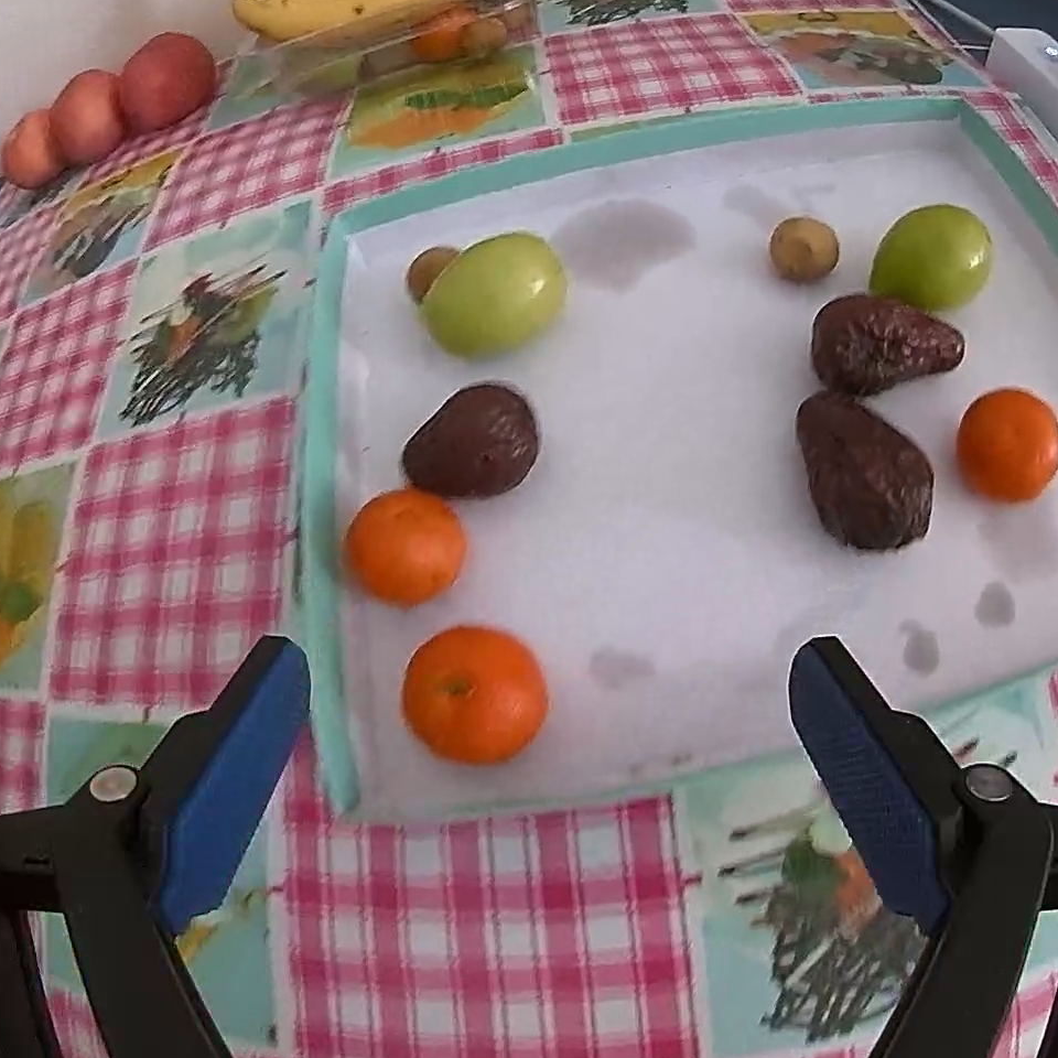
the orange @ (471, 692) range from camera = 161 millimetres
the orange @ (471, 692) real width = 38 millimetres
